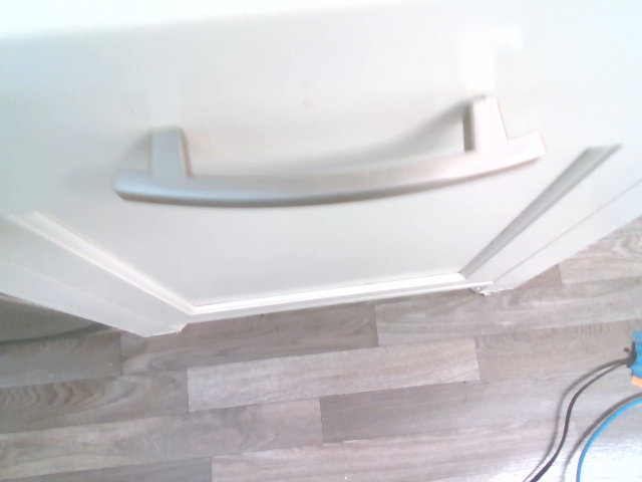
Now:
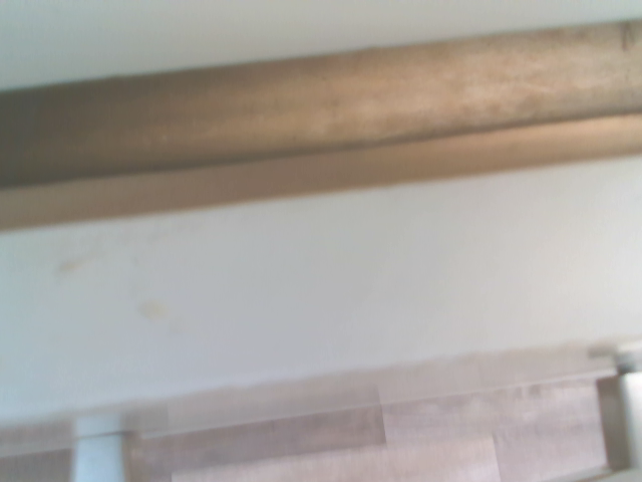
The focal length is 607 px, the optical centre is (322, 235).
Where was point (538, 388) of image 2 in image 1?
[517, 299]
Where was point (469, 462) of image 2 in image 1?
[453, 363]
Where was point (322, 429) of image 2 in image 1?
[321, 333]
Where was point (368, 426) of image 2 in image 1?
[363, 331]
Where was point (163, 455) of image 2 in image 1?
[179, 353]
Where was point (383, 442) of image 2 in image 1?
[376, 345]
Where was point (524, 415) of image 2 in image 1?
[503, 323]
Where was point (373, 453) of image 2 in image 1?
[367, 354]
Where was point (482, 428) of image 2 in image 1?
[465, 334]
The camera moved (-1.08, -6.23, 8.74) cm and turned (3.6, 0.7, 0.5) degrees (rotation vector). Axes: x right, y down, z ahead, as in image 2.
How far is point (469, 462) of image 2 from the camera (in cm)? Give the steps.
Same point in image 1: (453, 363)
Lens distortion: small
Corrected for the turn = (453, 363) rotated by (-3.6, -0.7, -0.5) degrees = (448, 402)
Parallax in y = 402 - 462 = -60 px
Pixels from centre = 402 - 235 = 167 px
Depth = (focal length * move down - pixels from centre * move ahead) / parallax = (607 * (-6.23) - 167 * 8.74) / (-60) = (-3781.61 - 1459.58) / (-60) = -5241.19 / (-60) = 87.4 cm
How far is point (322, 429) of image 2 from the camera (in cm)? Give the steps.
Same point in image 1: (321, 333)
Lens distortion: small
Corrected for the turn = (321, 333) rotated by (-3.6, -0.7, -0.5) degrees = (315, 373)
Parallax in y = 373 - 429 = -56 px
Pixels from centre = 373 - 235 = 138 px
Depth = (focal length * move down - pixels from centre * move ahead) / parallax = (607 * (-6.23) - 138 * 8.74) / (-56) = (-3781.61 - 1206.12) / (-56) = -4987.73 / (-56) = 89.1 cm
